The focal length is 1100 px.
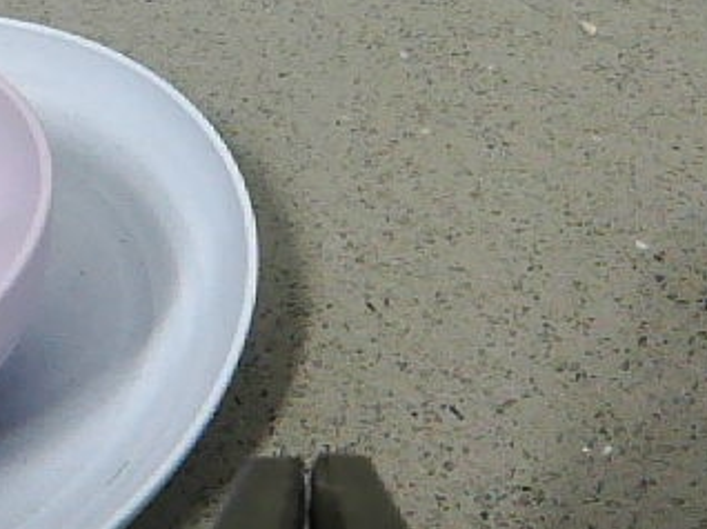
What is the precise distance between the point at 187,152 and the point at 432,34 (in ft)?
0.41

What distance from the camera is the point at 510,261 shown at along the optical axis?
31.7 centimetres

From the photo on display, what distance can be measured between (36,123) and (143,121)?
2.28 inches

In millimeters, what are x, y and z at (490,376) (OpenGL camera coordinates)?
(35, -29, -288)

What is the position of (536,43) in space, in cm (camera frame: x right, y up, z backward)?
(6.4, 7.7, -39.2)

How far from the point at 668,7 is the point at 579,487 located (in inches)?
8.44

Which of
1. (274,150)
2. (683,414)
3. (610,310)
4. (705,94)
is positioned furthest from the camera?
(705,94)

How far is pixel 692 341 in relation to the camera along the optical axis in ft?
0.98

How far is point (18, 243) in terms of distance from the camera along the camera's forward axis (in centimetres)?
28.4

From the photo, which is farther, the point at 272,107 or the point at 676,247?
the point at 272,107

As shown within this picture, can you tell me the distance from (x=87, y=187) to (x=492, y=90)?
13.9 cm

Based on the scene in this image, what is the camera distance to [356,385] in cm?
28.4

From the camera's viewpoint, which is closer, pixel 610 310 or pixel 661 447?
pixel 661 447

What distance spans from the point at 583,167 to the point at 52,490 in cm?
18.7

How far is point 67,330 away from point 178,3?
16.1 centimetres

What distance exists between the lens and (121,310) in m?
0.29

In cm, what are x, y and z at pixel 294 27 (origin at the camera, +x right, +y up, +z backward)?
(-2.1, 8.4, -39.4)

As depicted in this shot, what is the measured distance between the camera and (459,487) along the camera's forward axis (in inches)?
10.42

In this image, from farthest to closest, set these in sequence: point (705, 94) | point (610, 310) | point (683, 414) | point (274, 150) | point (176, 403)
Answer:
point (705, 94)
point (274, 150)
point (610, 310)
point (683, 414)
point (176, 403)

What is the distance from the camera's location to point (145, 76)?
31.9 centimetres

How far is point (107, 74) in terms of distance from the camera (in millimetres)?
328

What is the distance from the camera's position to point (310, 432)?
27.3 cm
